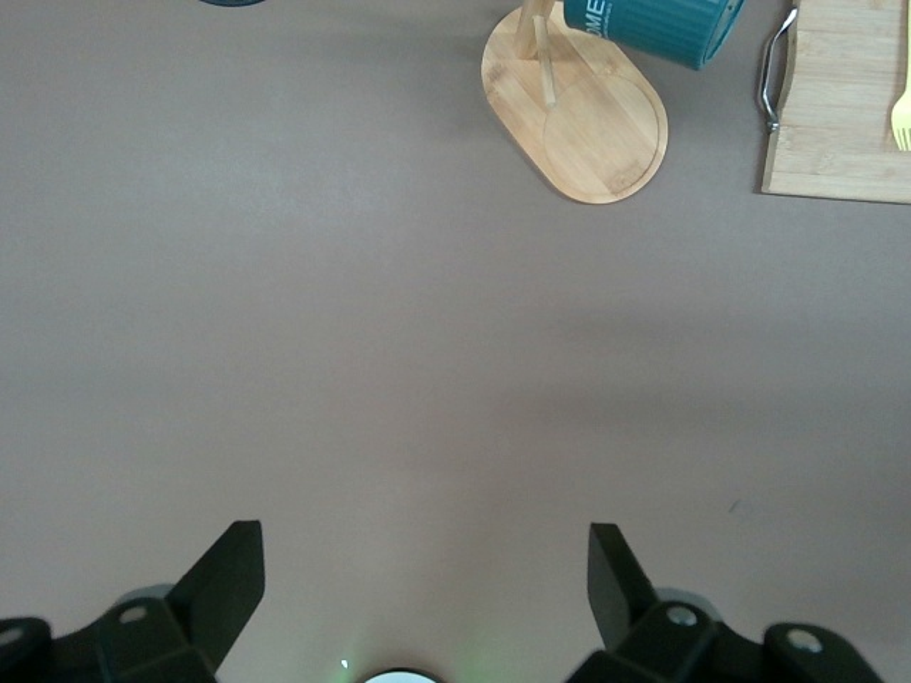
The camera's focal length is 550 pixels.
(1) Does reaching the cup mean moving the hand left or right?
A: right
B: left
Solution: A
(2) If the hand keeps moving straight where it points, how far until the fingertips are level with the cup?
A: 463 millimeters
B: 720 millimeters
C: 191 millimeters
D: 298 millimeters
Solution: C
